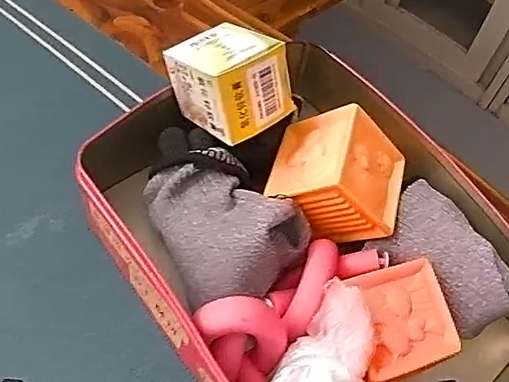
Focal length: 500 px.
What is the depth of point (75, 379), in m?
0.26
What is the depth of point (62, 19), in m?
0.38
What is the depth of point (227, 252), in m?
0.24
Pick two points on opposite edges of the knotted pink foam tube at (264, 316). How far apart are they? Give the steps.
Real span ≈ 8.6 cm
Endpoints: (219, 367), (332, 242)
Span in the image = √((332 − 219)² + (367 − 242)²) = 169 px
